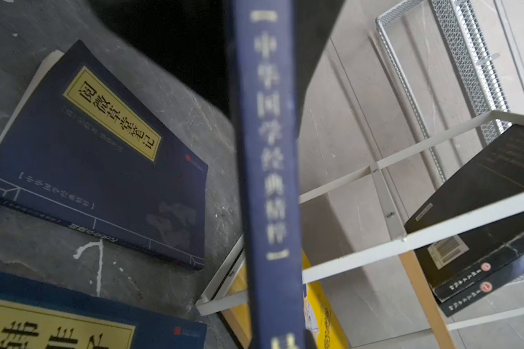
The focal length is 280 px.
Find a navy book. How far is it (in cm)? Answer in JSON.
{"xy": [87, 164], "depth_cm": 22.4}
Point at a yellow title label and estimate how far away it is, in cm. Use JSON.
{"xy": [12, 341], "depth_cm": 14.1}
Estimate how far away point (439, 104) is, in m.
0.503
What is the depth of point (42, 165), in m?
0.195
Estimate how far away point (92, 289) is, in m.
0.202
